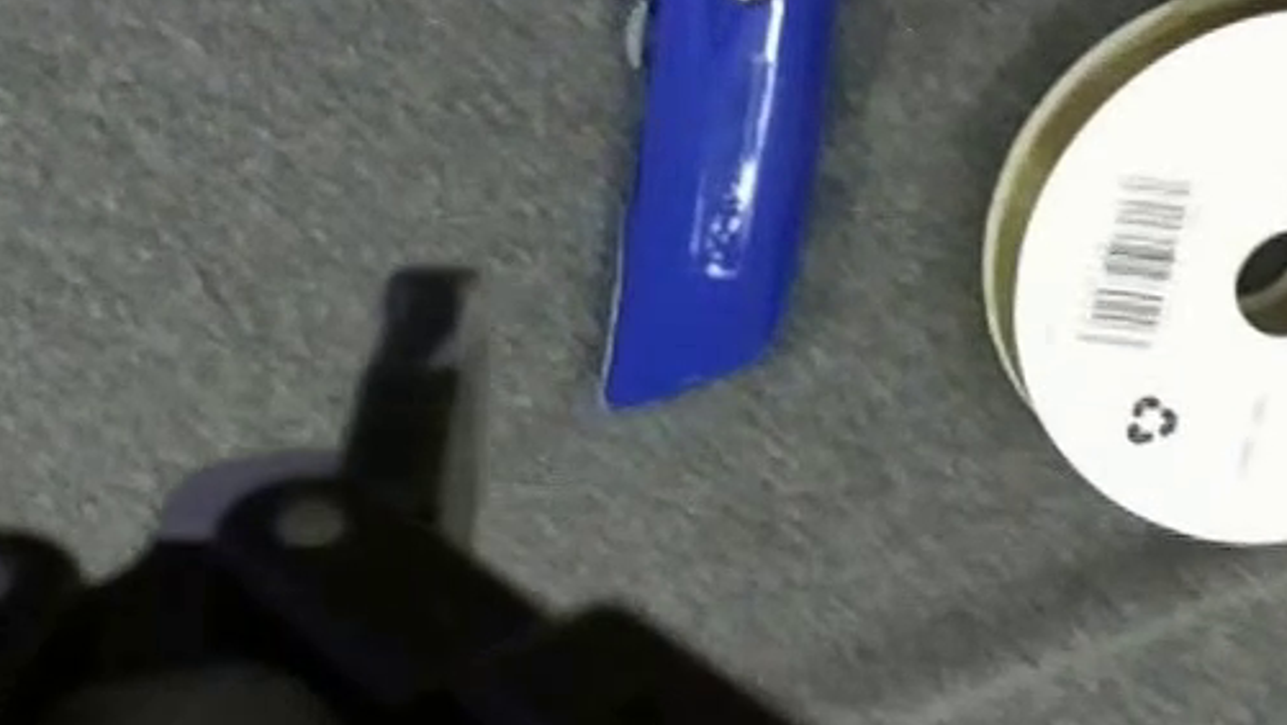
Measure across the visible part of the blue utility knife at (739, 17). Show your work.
Physical size ≈ 3.3 cm
Edge pixels: (642, 8), (834, 27)
Apparent size = √((834 - 642)² + (27 - 8)²) = 193 px
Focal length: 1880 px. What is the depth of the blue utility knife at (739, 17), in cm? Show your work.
Depth = focal length · physical size / apparent size = 1880 · 3.3 / 193 = 32.1 cm
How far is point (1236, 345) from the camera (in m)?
0.337
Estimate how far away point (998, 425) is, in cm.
36.1
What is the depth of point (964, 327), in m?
0.354
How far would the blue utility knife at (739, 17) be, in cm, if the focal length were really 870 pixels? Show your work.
Depth = focal length · physical size / apparent size = 870 · 3.3 / 193 = 14.9 cm
